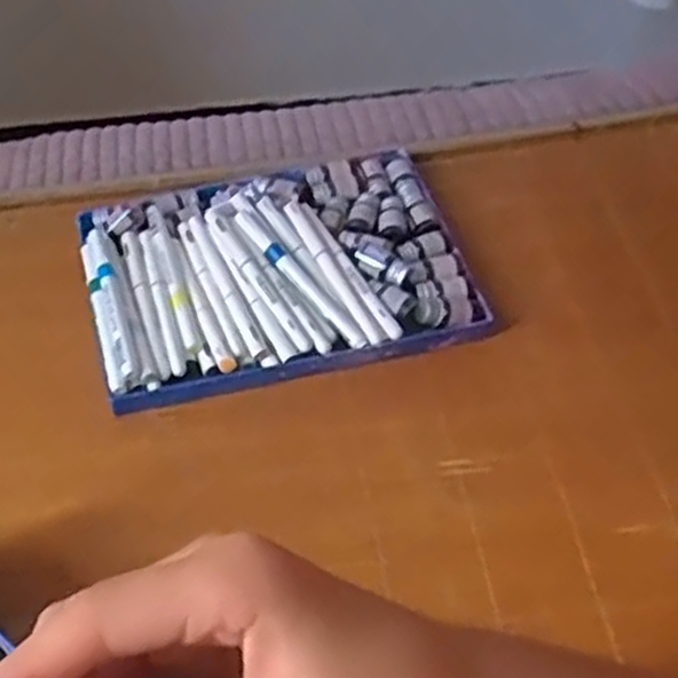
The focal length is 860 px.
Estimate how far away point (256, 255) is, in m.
0.622
